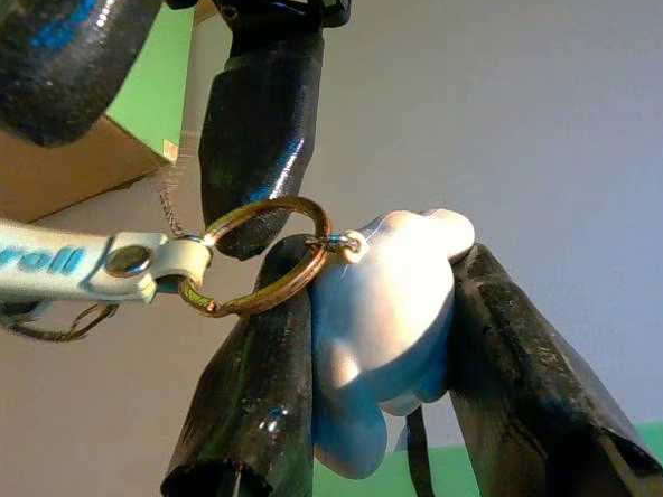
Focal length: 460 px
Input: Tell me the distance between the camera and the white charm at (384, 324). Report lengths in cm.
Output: Roughly 7.2 centimeters
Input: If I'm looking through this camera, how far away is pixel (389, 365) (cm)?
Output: Roughly 7.3 centimeters
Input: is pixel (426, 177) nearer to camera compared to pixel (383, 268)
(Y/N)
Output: N
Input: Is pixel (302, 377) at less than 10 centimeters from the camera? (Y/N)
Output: Y
